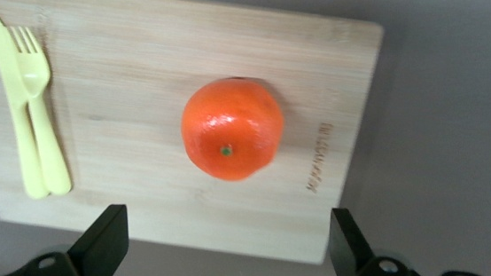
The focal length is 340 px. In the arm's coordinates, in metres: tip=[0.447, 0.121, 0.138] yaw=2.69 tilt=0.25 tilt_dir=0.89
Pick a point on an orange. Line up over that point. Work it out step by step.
Orange: at (233, 119)
Going straight down, the gripper lands at: (241, 150)
Gap right in the picture: about -0.004 m
Gap up in the picture: about 0.022 m
Picture right, in the arm's axes = (cos(yaw), sin(yaw)) = (cos(2.69), sin(2.69)) = (-0.900, 0.436)
Picture up, in the arm's axes = (-sin(yaw), cos(yaw)) = (-0.436, -0.900)
Move = gap right * picture right + gap up * picture up = -0.004 * (-0.900, 0.436) + 0.022 * (-0.436, -0.900) = (-0.006, -0.022) m
Goal = tip + move = (0.447, 0.121) + (-0.006, -0.022) = (0.441, 0.099) m
Distance to move = sqrt((-0.006)^2 + (-0.022)^2) = 0.023 m
Already lined up (within 0.02 m)? 0.023 >= 0.02, so no
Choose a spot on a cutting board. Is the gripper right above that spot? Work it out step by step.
Cutting board: at (130, 56)
Going straight down, the gripper lands at: (241, 150)
Gap right in the picture: about -0.091 m
Gap up in the picture: about 0.055 m
Picture right, in the arm's axes = (cos(yaw), sin(yaw)) = (cos(2.69), sin(2.69)) = (-0.900, 0.436)
Picture up, in the arm's axes = (-sin(yaw), cos(yaw)) = (-0.436, -0.900)
Move = gap right * picture right + gap up * picture up = -0.091 * (-0.900, 0.436) + 0.055 * (-0.436, -0.900) = (0.058, -0.089) m
Goal = tip + move = (0.447, 0.121) + (0.058, -0.089) = (0.505, 0.032) m
Distance to move = sqrt(0.058^2 + (-0.089)^2) = 0.106 m
Lined up (within 0.02 m)? 0.106 >= 0.02, so no
